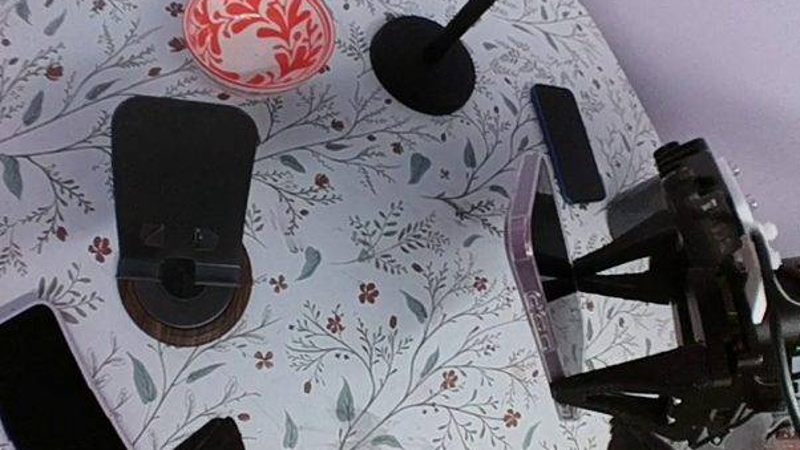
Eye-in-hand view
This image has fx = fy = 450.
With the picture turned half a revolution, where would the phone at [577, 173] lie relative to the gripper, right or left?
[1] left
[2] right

1

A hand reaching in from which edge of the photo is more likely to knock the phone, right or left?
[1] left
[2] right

2

